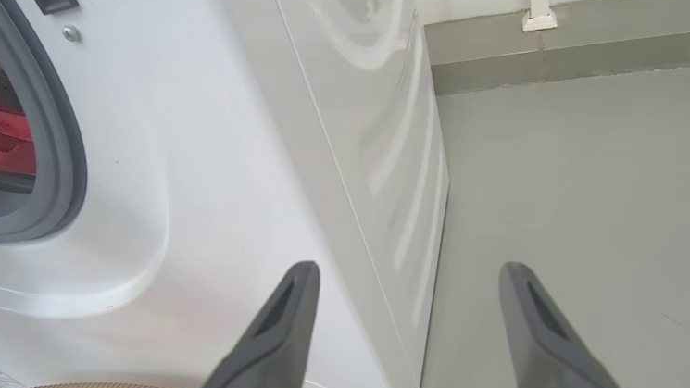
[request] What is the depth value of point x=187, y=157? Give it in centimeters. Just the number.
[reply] 25.8
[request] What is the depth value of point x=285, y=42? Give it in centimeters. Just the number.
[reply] 24.5
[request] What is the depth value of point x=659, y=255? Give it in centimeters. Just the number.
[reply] 51.5
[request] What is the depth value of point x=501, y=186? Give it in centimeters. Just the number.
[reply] 69.1
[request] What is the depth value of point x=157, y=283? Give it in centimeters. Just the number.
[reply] 35.3
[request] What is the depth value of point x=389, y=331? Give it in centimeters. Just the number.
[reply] 39.1
